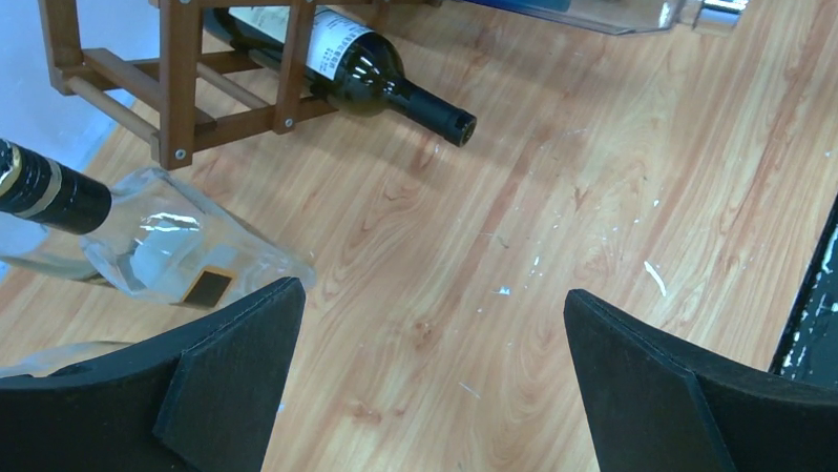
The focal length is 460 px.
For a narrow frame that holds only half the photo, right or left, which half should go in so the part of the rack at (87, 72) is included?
left

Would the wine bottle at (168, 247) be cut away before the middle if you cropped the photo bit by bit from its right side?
no

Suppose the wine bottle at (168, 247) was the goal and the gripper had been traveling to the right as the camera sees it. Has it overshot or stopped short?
overshot

